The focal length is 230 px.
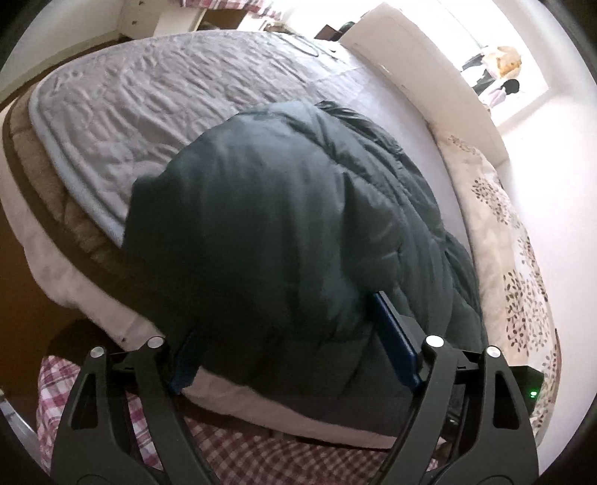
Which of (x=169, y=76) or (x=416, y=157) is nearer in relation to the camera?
(x=169, y=76)

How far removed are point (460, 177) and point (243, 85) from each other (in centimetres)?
117.2

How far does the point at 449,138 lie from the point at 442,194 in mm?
989

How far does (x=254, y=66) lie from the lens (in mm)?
305

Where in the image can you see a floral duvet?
(507, 231)

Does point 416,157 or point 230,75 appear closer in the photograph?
point 230,75

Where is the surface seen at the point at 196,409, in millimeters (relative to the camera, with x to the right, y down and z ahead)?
(-80, 138, 132)

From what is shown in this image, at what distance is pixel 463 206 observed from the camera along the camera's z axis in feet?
2.637

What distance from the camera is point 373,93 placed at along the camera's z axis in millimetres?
746

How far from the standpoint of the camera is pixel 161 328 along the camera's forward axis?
0.394ft

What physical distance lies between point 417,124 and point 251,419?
57.83 inches

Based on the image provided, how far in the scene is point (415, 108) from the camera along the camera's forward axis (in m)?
1.407

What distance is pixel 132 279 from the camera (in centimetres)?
11.5

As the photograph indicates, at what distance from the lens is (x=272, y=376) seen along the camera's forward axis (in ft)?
0.335

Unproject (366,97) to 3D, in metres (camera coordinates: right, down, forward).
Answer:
(0.231, -0.459, 0.616)

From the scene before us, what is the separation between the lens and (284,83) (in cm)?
32.8

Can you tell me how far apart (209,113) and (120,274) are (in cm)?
18.1

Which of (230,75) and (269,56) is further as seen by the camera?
(269,56)

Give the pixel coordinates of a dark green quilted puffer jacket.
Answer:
(291, 224)

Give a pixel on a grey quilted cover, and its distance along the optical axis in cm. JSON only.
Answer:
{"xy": [168, 100], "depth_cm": 17.7}
